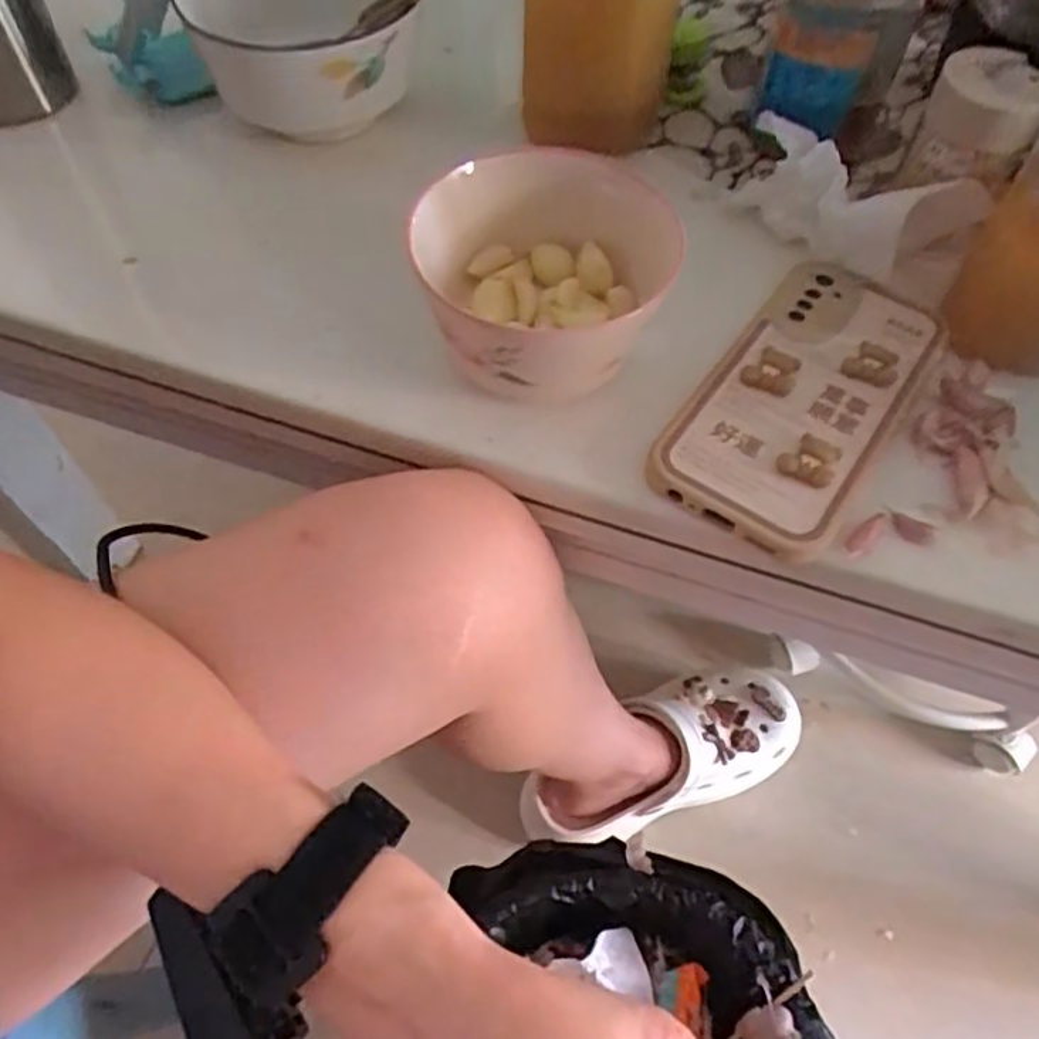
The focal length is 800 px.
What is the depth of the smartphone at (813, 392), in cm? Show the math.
Edges: (863, 277), (726, 521)
Real size across the line of sight ≈ 12.3 cm
Size in pixels = sqrt((863 - 726)^2 + (521 - 277)^2) = 280 px
Depth = focal length * real size / size in pixels = 800 * 12.3 / 280 = 35.1 cm
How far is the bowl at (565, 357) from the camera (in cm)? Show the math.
Edges: (408, 255), (684, 255)
Real size across the line of sight ≈ 12.0 cm
Size in pixels = 684 - 408 = 276 px
Depth = focal length * real size / size in pixels = 800 * 12.0 / 276 = 34.8 cm
